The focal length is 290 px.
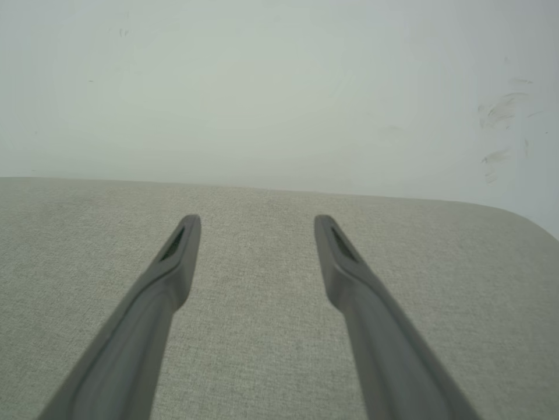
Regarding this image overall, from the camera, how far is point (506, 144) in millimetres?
589

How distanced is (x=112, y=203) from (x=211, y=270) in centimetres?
23.8

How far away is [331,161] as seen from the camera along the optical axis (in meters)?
0.639

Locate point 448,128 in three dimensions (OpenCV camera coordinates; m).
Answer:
(0.333, -0.162, 0.584)

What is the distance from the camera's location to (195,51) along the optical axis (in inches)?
21.65

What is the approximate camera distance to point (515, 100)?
550 millimetres

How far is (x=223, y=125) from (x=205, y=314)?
46.6 centimetres

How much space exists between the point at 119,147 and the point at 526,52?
0.854 metres

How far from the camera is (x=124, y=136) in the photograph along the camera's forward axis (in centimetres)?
65.1

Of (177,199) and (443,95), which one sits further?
(443,95)

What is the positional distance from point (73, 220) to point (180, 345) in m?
0.271

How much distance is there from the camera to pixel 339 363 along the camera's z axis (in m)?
0.223

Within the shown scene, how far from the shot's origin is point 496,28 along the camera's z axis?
1.636ft

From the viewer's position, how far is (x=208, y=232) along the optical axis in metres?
0.357

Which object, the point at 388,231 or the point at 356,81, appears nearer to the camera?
the point at 388,231

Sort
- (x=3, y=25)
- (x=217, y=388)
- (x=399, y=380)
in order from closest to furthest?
(x=399, y=380) → (x=217, y=388) → (x=3, y=25)

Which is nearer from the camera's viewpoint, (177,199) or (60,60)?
(177,199)

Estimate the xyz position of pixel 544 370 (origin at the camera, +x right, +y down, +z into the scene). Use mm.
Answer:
(206, 125, 228)

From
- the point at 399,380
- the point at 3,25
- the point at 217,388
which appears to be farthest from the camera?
the point at 3,25

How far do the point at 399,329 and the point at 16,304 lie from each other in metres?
0.340

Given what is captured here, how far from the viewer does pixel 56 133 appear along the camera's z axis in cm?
66.4

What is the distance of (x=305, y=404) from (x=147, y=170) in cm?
65.0

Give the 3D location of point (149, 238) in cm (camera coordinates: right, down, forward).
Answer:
(-16.2, 3.5, 34.2)
